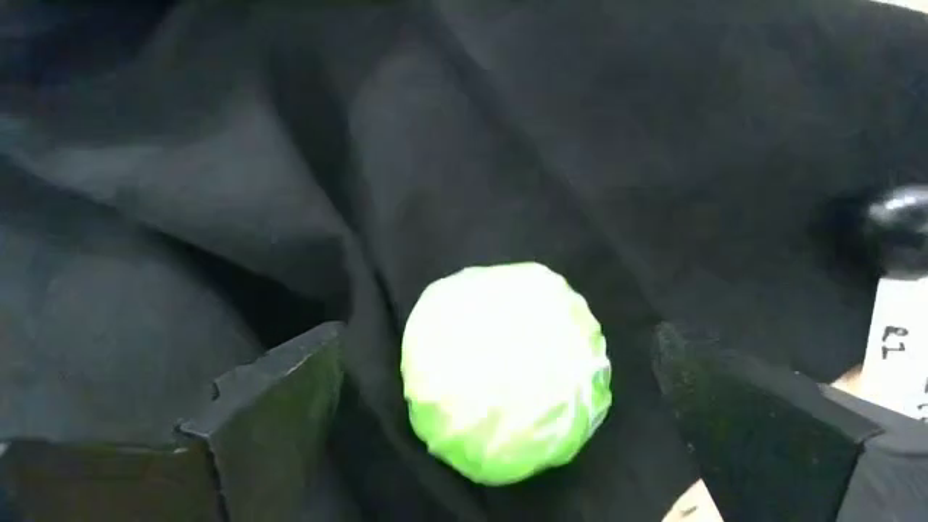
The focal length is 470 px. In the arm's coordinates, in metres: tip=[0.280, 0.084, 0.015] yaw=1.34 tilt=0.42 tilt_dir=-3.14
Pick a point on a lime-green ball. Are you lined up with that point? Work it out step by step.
Lime-green ball: at (505, 371)
Going straight down, the gripper lands at: (510, 346)
Error right in the image ≈ -0.001 m
Error up in the image ≈ -0.004 m
Image right, in the arm's axes = (cos(yaw), sin(yaw)) = (cos(1.34), sin(1.34)) = (0.229, 0.973)
Image up, in the arm's axes = (-sin(yaw), cos(yaw)) = (-0.973, 0.229)
Move = error right × image right + error up × image up = -0.001 × (0.229, 0.973) + (-0.004) × (-0.973, 0.229) = (0.004, -0.002) m
New position = tip + move = (0.280, 0.084) + (0.004, -0.002) = (0.284, 0.082) m
Distance to move = √(0.004² + (-0.002)²) = 0.004 m
Lined up (within 0.02 m)? 0.004 < 0.02, so yes
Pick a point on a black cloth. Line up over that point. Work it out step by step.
Black cloth: at (219, 189)
Going straight down, the gripper lands at: (510, 346)
Error right in the image ≈ -0.069 m
Error up in the image ≈ 0.037 m
Image right, in the arm's axes = (cos(yaw), sin(yaw)) = (cos(1.34), sin(1.34)) = (0.229, 0.973)
Image up, in the arm's axes = (-sin(yaw), cos(yaw)) = (-0.973, 0.229)
Move = error right × image right + error up × image up = -0.069 × (0.229, 0.973) + 0.037 × (-0.973, 0.229) = (-0.052, -0.059) m
New position = tip + move = (0.280, 0.084) + (-0.052, -0.059) = (0.228, 0.025) m
Distance to move = √((-0.052)² + (-0.059)²) = 0.079 m
Lined up before the move (within 0.02 m)? 0.079 ≥ 0.02, so no
